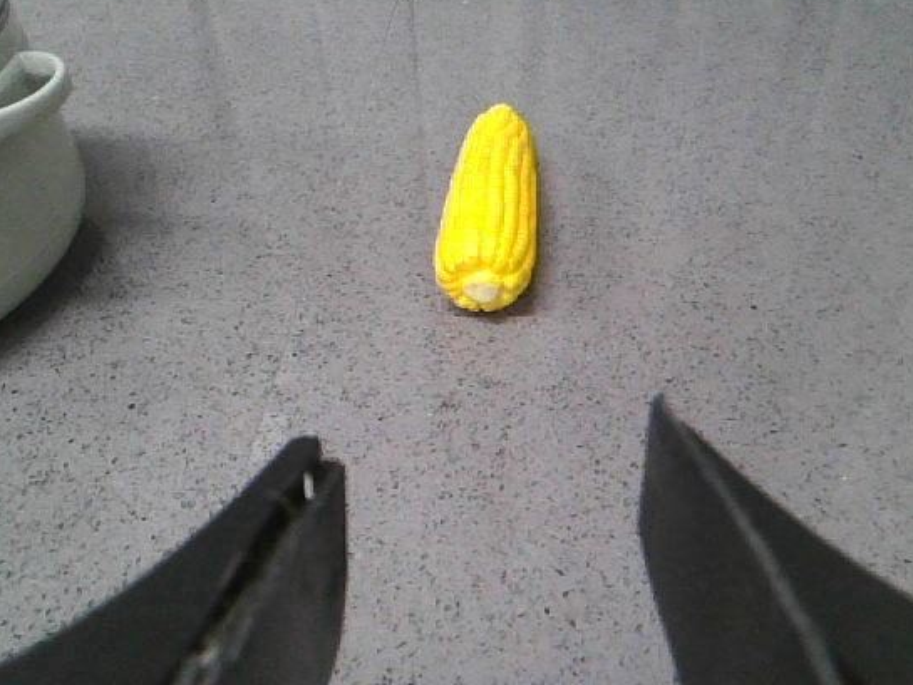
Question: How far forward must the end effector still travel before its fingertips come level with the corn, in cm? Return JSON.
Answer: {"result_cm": 28.6}

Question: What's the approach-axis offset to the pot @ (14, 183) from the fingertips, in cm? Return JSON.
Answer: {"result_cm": 27.3}

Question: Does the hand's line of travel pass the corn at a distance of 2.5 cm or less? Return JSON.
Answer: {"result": false}

